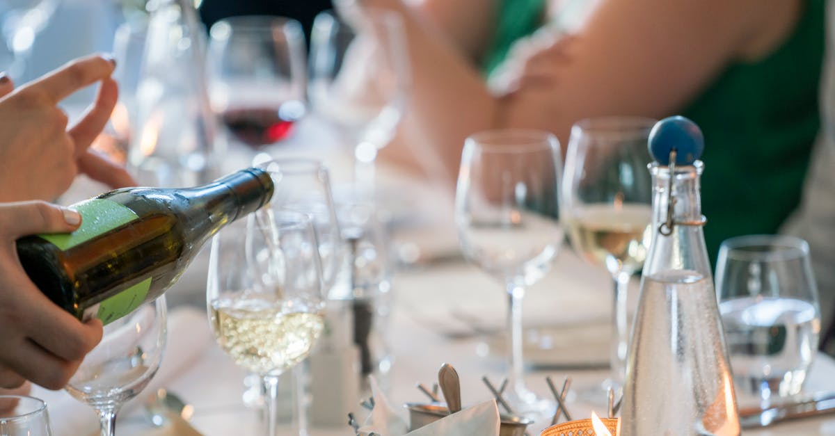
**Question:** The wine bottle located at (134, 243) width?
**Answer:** 7.6 cm

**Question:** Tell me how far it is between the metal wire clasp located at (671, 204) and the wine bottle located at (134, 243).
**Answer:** 36.2 cm

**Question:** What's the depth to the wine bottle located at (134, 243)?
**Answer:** 99.9 cm

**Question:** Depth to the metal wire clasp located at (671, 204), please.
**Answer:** 98.9 cm

